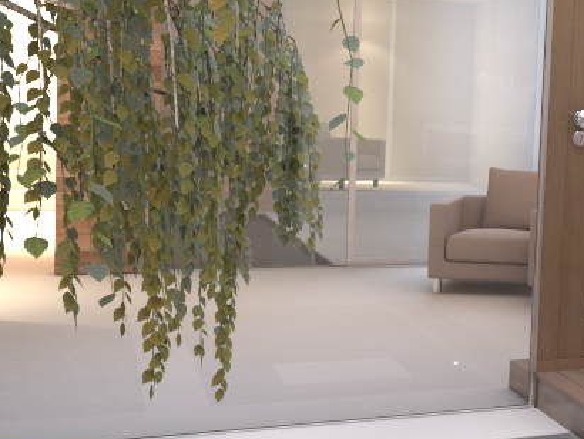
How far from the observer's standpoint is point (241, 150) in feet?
7.86

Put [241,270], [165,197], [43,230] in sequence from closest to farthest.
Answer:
[165,197], [241,270], [43,230]

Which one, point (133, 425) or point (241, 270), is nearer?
point (241, 270)

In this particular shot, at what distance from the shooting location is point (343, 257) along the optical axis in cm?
446

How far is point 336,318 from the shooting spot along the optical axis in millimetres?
4472

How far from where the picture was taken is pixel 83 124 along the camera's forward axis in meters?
1.86

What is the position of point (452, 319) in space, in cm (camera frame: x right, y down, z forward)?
(56, 37, 453)

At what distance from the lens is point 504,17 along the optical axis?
4444 mm

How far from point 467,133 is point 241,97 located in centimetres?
226

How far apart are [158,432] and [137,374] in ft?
0.69

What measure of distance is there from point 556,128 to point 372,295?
2.93 feet

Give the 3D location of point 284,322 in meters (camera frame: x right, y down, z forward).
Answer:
(-0.01, 0.36, 4.45)

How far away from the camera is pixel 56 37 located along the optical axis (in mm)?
4264

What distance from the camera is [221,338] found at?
240cm

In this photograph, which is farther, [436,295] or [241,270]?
[436,295]

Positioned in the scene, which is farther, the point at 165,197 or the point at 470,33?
the point at 470,33

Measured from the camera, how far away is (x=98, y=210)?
188 centimetres

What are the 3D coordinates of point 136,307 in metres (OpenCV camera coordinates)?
(-0.46, 0.28, 4.38)

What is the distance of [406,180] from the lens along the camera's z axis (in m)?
4.46

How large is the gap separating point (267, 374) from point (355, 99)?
271 centimetres

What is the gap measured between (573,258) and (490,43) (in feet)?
2.87

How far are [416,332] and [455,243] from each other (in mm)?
350

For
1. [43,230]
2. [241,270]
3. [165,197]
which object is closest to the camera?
[165,197]
